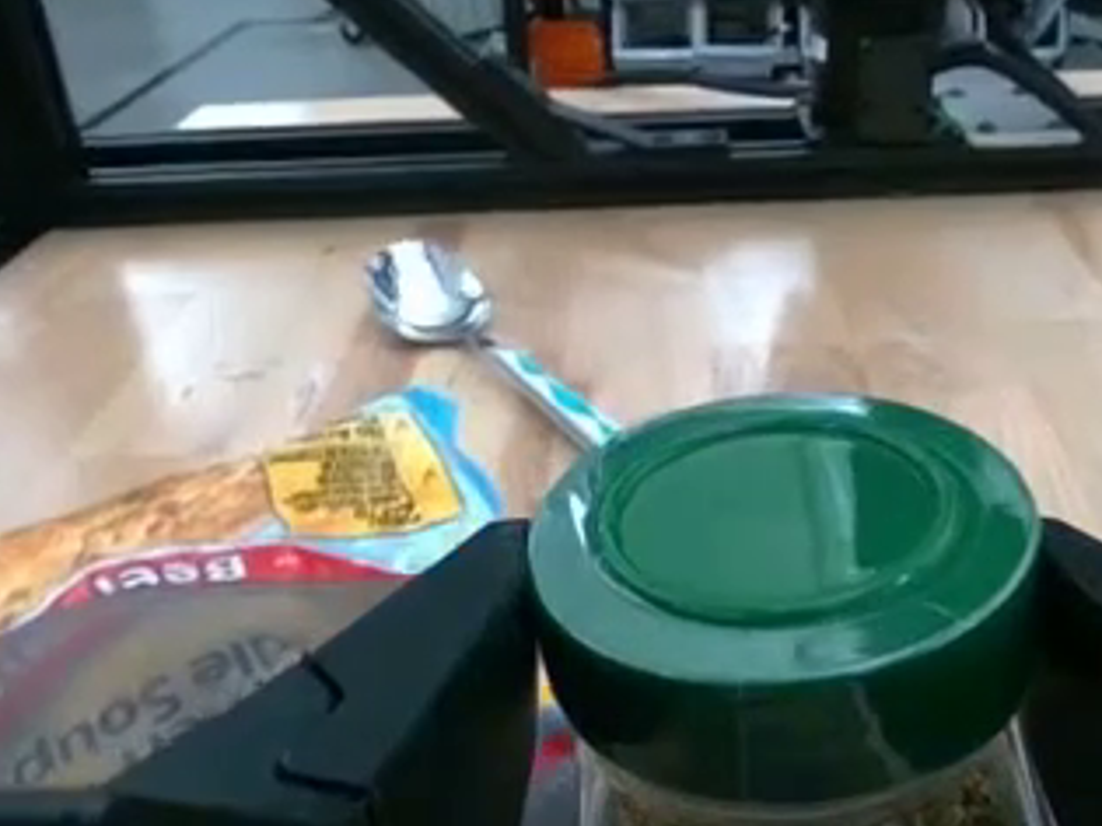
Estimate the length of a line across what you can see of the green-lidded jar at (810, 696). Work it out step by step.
Real size ≈ 3.5 cm
Edge pixels: (566, 707), (1024, 688)
Apparent size = √((1024 − 566)² + (707 − 688)²) = 458 px
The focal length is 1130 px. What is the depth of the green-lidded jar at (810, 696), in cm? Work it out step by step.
Distance from the camera = focal length × real size ÷ apparent size = 1130 × 3.5 ÷ 458 = 8.6 cm
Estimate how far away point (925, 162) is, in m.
0.470
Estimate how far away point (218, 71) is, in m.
3.638
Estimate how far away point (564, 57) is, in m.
2.451
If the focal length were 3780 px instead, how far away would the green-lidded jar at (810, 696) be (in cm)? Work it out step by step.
Distance from the camera = focal length × real size ÷ apparent size = 3780 × 3.5 ÷ 458 = 28.9 cm
